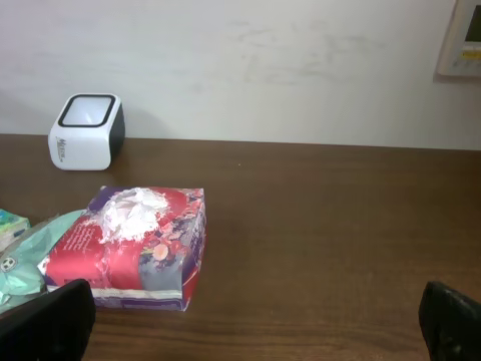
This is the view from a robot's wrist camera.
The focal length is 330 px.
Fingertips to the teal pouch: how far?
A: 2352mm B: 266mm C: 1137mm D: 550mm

B

